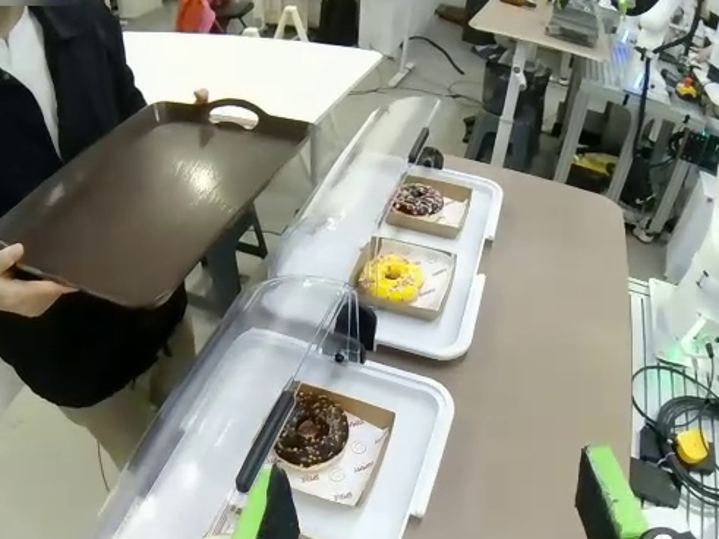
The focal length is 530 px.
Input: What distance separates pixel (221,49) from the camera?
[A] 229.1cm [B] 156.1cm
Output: B
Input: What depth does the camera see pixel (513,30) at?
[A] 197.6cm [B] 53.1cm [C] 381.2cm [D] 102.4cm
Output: A
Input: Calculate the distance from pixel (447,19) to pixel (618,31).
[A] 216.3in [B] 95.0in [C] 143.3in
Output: B
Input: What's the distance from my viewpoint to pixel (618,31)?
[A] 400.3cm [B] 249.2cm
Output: B
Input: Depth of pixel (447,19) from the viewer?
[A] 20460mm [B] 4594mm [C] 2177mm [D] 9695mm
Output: B
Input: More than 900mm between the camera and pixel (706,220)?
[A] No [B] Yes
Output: B
